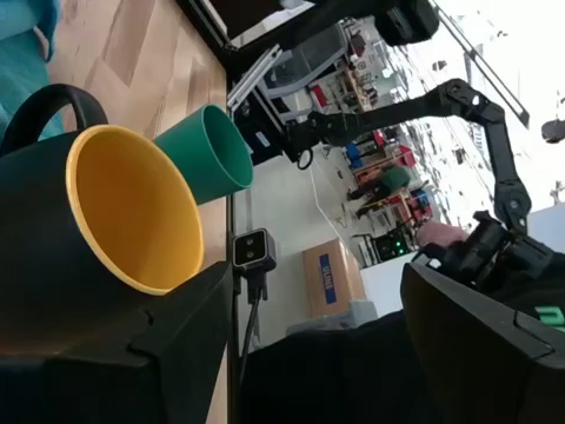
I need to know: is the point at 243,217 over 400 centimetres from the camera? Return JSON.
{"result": false}
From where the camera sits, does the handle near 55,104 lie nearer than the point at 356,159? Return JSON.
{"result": true}
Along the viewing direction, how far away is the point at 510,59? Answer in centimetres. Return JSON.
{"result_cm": 358.8}
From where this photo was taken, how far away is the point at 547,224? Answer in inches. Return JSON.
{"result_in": 118.6}
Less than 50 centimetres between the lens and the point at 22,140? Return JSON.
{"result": true}
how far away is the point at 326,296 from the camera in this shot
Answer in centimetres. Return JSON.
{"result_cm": 305.8}
